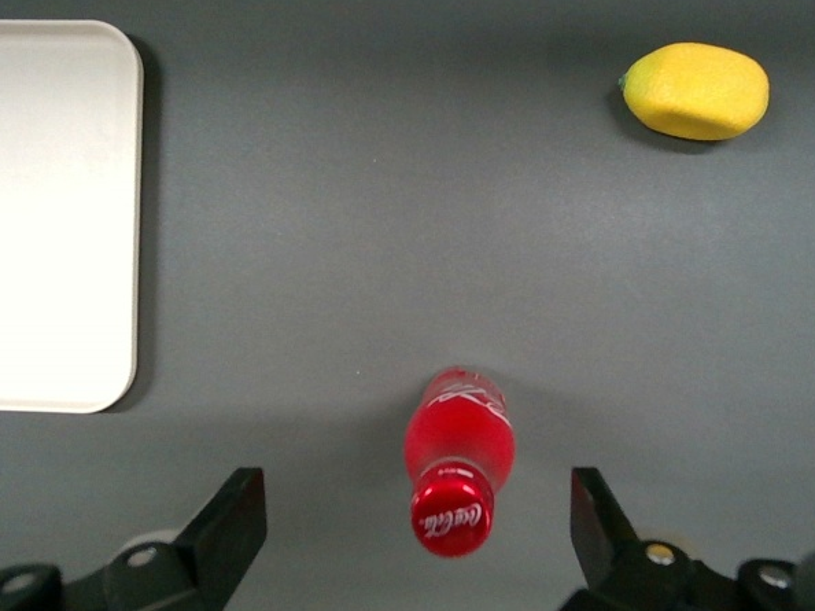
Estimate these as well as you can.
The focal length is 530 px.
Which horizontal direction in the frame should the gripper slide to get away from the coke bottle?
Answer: Left
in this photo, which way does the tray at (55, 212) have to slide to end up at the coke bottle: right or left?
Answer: Right
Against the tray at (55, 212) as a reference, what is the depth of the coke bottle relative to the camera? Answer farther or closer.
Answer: Closer
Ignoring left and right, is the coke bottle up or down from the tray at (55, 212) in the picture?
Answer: Down
